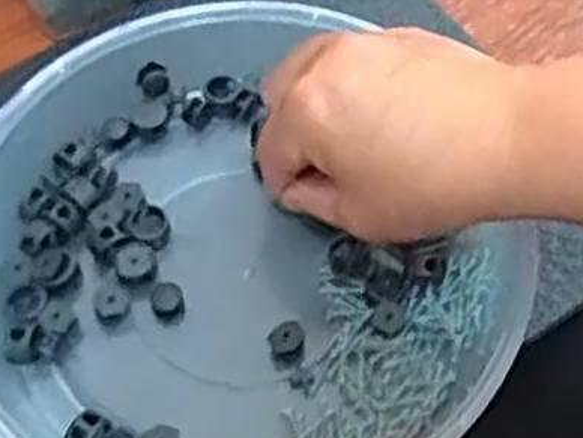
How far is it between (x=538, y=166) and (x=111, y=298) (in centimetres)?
18.3

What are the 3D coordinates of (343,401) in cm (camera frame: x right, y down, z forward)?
(2.0, 7.1, 41.7)

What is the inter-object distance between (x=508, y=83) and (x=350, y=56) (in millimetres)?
60

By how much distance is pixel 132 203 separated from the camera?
0.464 metres

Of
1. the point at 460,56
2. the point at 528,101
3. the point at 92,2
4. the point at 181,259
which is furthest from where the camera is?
the point at 92,2

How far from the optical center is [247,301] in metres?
0.444

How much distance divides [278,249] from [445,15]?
16.2cm

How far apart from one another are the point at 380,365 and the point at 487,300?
0.053 meters

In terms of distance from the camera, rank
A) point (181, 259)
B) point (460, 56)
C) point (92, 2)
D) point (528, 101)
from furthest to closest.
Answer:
point (92, 2)
point (181, 259)
point (460, 56)
point (528, 101)

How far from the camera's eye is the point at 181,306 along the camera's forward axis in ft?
1.442

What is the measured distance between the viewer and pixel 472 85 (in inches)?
15.09

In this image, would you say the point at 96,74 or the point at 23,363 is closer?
the point at 23,363

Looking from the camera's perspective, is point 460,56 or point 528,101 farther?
point 460,56

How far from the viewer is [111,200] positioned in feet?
1.526

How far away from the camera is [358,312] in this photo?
1.422 feet

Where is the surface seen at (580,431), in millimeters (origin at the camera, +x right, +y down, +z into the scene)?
(134, 98, 487)

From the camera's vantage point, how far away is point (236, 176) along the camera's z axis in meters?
0.475

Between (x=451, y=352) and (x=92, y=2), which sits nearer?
(x=451, y=352)

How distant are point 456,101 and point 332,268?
10.3cm

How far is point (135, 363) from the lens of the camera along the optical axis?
1.410 ft

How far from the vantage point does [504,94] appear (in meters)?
0.376

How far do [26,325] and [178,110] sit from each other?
0.403 ft

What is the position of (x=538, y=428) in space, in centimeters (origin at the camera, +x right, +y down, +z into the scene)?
(11.5, 9.8, 49.2)
